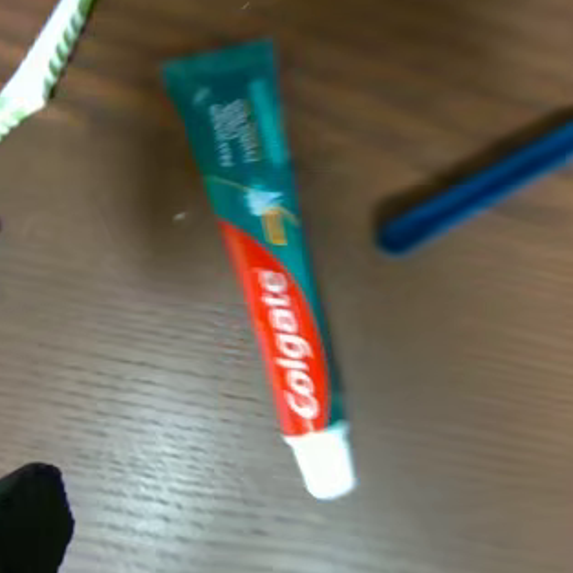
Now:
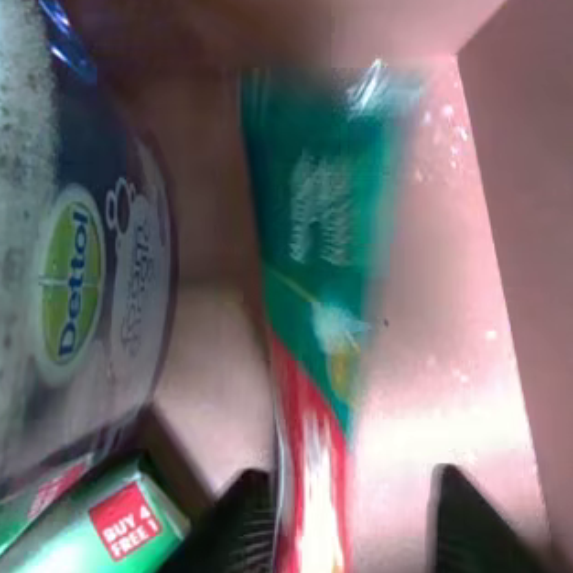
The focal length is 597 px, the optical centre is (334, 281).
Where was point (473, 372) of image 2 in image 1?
out of view
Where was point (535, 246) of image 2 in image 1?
out of view
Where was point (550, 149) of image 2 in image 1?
out of view
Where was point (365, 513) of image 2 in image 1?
out of view
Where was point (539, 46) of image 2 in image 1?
out of view
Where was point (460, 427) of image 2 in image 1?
out of view
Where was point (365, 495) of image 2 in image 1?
out of view
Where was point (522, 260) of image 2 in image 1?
out of view
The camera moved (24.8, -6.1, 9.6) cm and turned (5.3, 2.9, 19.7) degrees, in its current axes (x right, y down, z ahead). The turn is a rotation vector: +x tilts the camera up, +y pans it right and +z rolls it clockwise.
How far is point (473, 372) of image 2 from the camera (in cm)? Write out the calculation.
Same point in image 1: out of view, so can't triangulate
Depth by eye: about 17.1 cm
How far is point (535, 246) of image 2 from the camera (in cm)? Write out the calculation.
Same point in image 1: out of view, so can't triangulate
Depth by eye: about 15.3 cm
